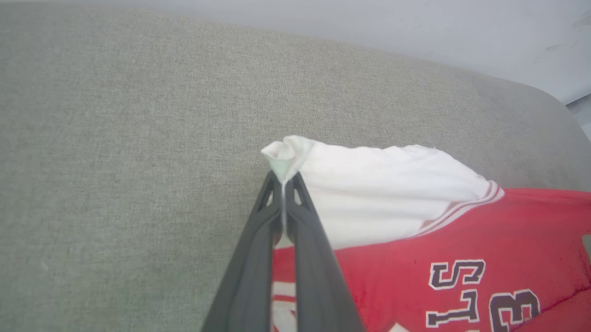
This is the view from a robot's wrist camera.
- Looking at this photo, what's the depth of pixel column 191, row 269 (cm)? Tell me briefly.
- Somewhere near 16.0 cm.
- Would pixel column 123, row 240 be more than 31 cm from the camera in this shot? Return a boolean.
- False
- What is the distance between the camera and the pale wall near column 415, row 28 (cm)? Tell me briefly.
- Around 48.1 cm.
- Depth estimate for pixel column 178, row 100, please. Answer in cm. Tell me briefly.
- Approximately 21.5 cm.
- How far off is pixel column 61, row 53 from whoever took this picture (cm)? Answer in a sentence.
- The camera is 20.9 cm from pixel column 61, row 53.
- In this picture, how far from the camera is pixel column 519, row 67 (cm)? Tell me briefly.
- Around 61.0 cm.
